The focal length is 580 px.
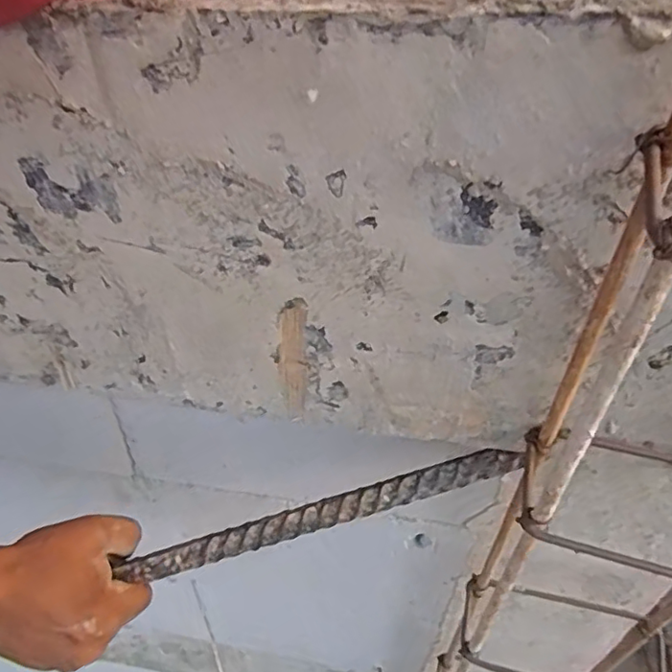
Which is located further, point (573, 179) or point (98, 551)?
point (98, 551)

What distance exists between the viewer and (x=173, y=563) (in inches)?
14.17

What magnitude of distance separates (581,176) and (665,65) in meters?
0.045

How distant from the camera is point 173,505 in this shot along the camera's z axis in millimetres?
528

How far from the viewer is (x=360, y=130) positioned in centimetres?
24.4

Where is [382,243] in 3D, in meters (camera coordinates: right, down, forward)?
(0.021, -0.043, 0.279)

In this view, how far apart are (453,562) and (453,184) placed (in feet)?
1.285

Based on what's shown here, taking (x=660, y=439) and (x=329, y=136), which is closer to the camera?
(x=329, y=136)

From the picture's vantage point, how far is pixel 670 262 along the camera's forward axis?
0.628ft

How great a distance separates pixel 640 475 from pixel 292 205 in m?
0.314

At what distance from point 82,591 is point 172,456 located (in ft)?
0.596

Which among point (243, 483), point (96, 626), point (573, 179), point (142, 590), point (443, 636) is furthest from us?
point (443, 636)

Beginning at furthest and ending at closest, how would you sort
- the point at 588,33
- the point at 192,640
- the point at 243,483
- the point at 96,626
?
the point at 192,640 > the point at 243,483 > the point at 96,626 > the point at 588,33

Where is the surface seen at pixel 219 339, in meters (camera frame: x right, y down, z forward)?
(-0.070, 0.002, 0.342)

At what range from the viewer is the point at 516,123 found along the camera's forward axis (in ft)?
0.768

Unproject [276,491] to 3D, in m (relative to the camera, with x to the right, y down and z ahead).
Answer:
(-0.054, 0.140, 0.514)

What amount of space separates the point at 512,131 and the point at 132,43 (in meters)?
0.154

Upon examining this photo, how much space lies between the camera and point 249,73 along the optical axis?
0.234m

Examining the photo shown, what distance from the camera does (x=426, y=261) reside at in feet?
0.924

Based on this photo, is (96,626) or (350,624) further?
(350,624)

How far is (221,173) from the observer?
0.266 meters

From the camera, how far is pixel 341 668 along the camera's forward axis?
79.2cm

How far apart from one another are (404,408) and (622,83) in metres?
0.199
